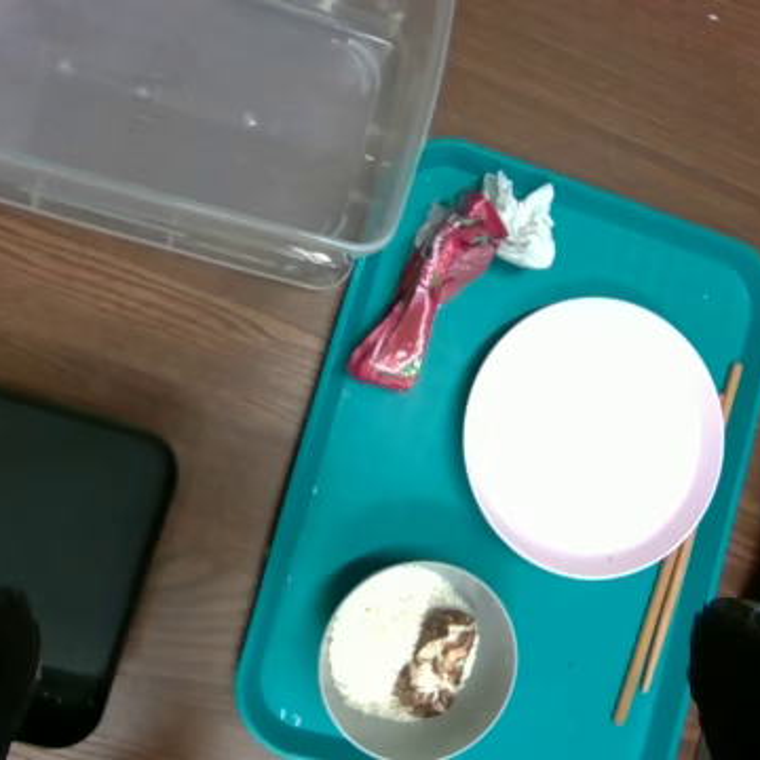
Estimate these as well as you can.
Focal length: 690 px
camera range to the teal tray at [381, 507] = 45.2 centimeters
lens-to-red wrapper at [452, 260] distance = 42.4 centimeters
the red wrapper at [452, 260] lateral side vs the fingertips = Right
the teal tray at [381, 507] offset left or right of the gripper = Right: 1.0 centimeters
